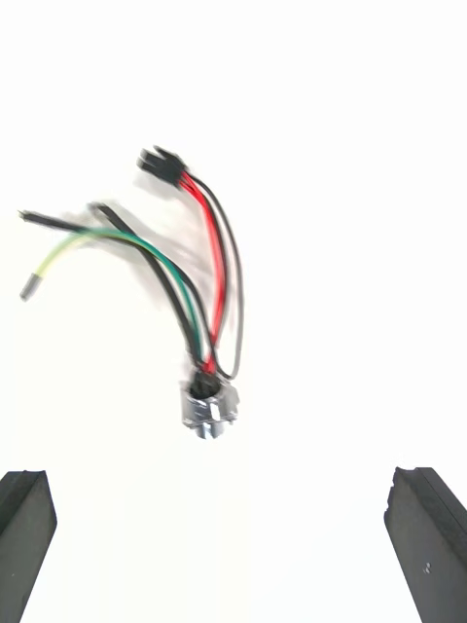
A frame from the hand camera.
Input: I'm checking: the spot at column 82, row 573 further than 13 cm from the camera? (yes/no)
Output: yes
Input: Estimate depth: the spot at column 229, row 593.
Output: 24.9 cm
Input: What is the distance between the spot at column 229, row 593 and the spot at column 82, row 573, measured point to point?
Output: 10.0 cm
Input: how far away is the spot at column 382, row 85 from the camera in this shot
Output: 20.6 cm
